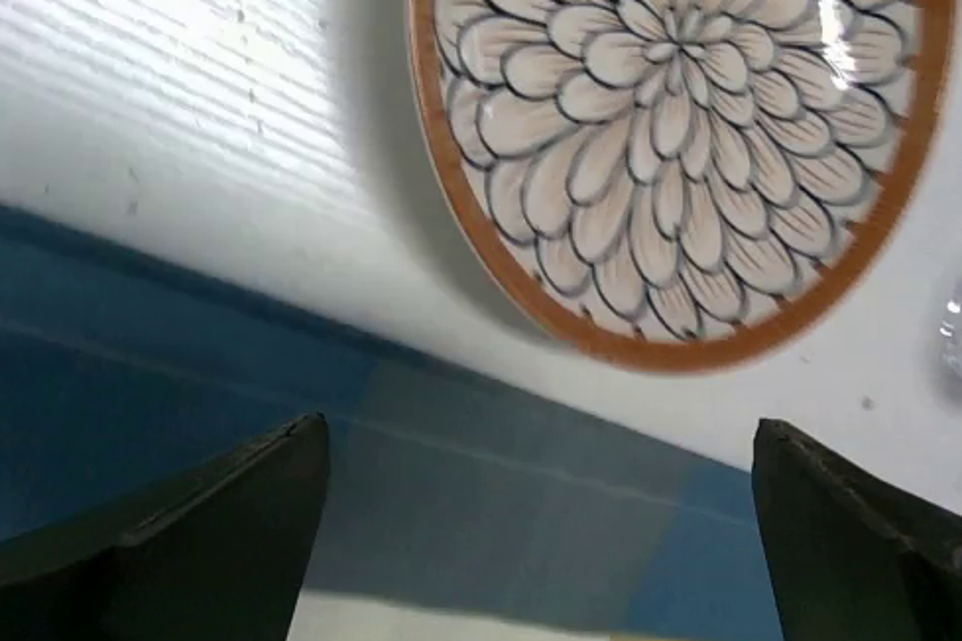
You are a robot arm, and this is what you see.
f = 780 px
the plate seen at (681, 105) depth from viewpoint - 10.3 inches
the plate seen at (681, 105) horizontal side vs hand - right
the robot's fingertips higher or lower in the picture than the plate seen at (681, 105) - lower
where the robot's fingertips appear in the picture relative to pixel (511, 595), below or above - above
